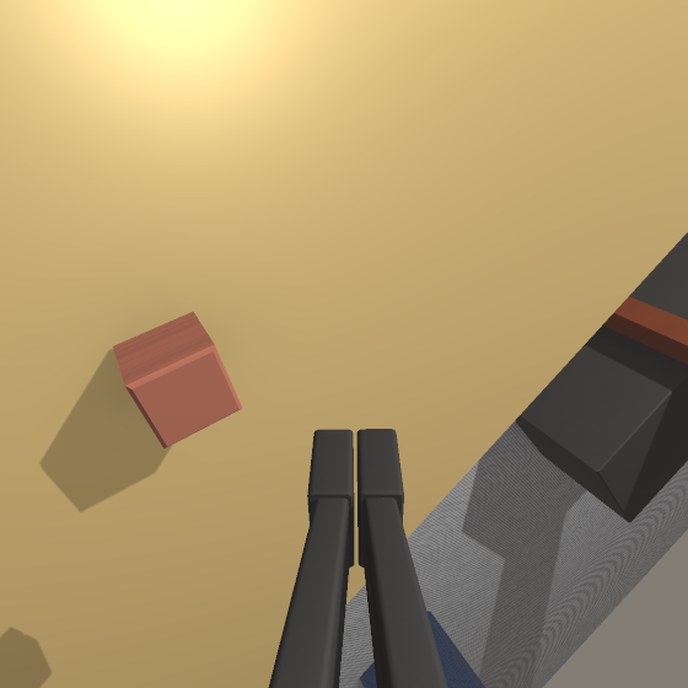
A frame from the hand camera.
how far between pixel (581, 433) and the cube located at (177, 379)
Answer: The segment joining pixel (581, 433) and the cube located at (177, 379) has a length of 1406mm.
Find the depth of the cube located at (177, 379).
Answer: The cube located at (177, 379) appears at a camera distance of 150mm.
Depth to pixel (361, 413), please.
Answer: Seen from the camera, pixel (361, 413) lies at a depth of 241mm.
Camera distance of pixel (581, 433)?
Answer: The photo places pixel (581, 433) at a depth of 1343mm.
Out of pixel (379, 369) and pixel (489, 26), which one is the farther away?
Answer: When pixel (379, 369) and pixel (489, 26) are compared by camera distance, the farther is pixel (379, 369).
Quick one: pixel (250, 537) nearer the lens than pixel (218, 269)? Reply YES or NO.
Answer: NO
